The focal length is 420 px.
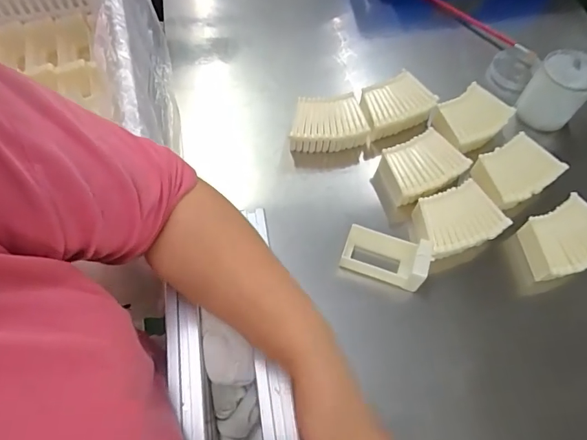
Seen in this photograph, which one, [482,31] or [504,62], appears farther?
[482,31]

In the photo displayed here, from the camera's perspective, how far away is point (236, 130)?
0.66 metres

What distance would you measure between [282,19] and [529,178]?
0.79 metres

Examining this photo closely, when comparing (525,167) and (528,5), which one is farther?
(528,5)

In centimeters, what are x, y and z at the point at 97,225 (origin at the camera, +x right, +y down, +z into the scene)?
(-11.8, 0.4, 25.2)

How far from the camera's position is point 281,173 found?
0.64 metres

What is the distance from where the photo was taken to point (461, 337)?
0.52 meters

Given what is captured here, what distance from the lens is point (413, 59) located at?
921mm

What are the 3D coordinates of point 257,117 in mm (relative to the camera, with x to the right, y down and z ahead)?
(-56, -161, 662)

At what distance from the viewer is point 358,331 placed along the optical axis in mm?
532

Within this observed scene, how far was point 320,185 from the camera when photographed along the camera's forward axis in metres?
0.64

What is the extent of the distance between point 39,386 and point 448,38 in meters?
0.92

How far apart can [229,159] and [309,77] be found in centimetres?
68.5

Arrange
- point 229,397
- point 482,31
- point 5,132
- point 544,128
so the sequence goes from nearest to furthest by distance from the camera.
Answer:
point 5,132 < point 229,397 < point 544,128 < point 482,31

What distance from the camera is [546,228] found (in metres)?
0.55

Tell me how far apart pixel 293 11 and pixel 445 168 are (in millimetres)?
705

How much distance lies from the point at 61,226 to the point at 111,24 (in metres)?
0.42

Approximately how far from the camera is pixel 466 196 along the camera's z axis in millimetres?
570

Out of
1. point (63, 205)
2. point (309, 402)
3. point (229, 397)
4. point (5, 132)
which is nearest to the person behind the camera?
point (5, 132)

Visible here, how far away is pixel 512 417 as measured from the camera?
1.608 ft

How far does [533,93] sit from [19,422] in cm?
71.6

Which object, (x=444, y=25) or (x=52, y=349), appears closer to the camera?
(x=52, y=349)

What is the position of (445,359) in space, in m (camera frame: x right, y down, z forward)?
(0.181, 0.167, 0.510)
